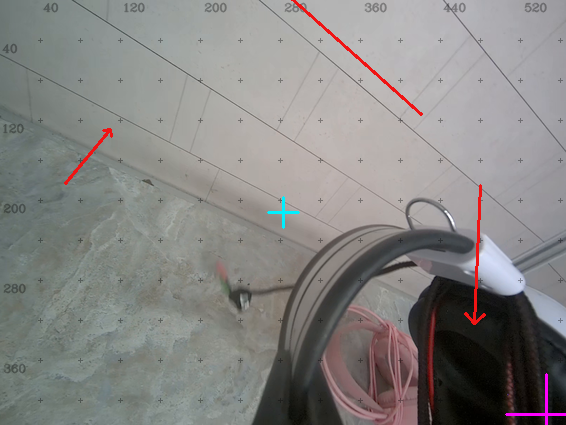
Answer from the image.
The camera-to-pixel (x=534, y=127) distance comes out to 41.5 cm.
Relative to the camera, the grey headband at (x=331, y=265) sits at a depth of 9.6 cm.
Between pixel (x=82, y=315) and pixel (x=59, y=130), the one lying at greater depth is pixel (x=59, y=130).
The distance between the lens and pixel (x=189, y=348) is 31.9 cm.
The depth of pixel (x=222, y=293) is 39.5 cm.
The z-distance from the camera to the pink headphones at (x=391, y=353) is 40.9 cm.
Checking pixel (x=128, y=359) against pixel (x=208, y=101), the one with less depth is pixel (x=128, y=359).
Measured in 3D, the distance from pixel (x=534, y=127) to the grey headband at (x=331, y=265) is 56.2 cm.
